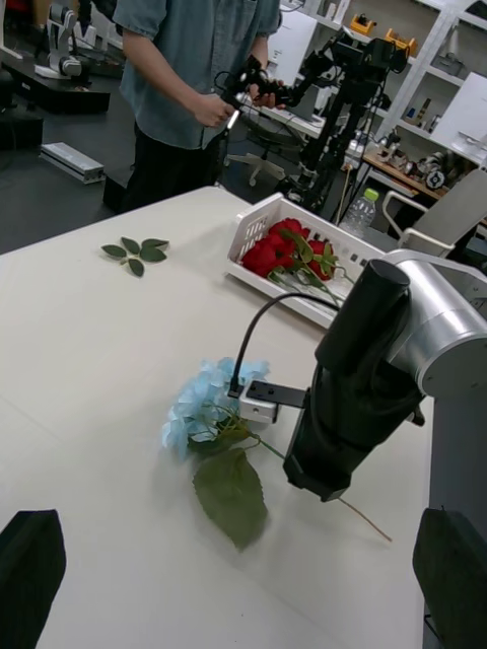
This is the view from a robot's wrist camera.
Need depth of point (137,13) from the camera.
102.0 centimetres

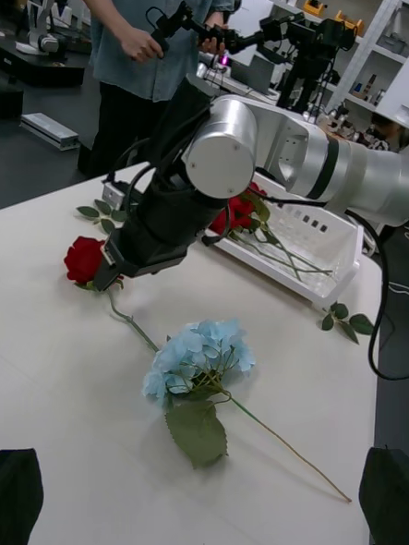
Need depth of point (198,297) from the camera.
64.8 centimetres

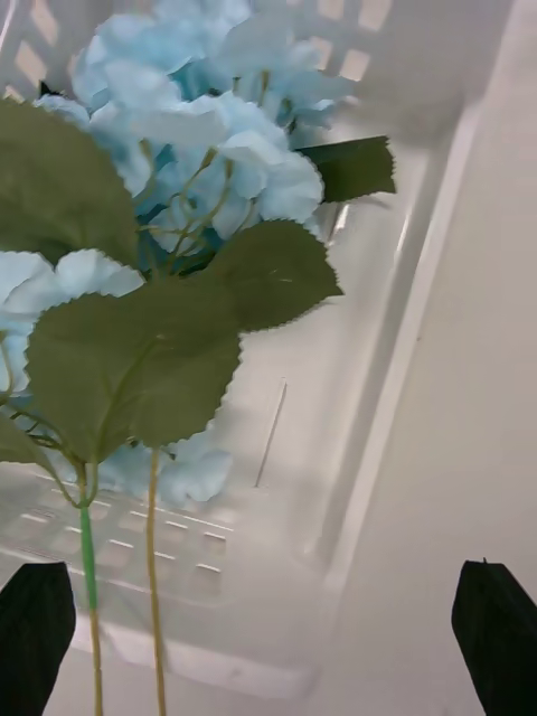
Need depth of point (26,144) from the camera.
17.5 centimetres

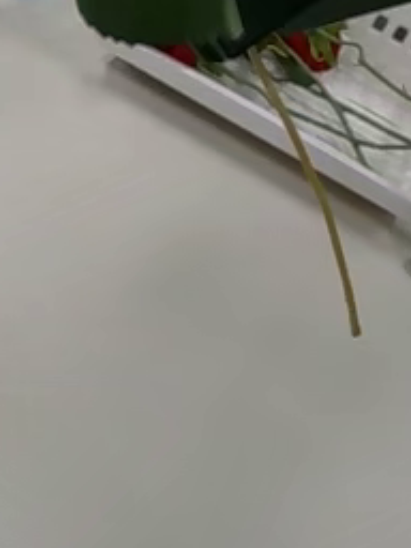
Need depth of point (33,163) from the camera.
63.4 centimetres

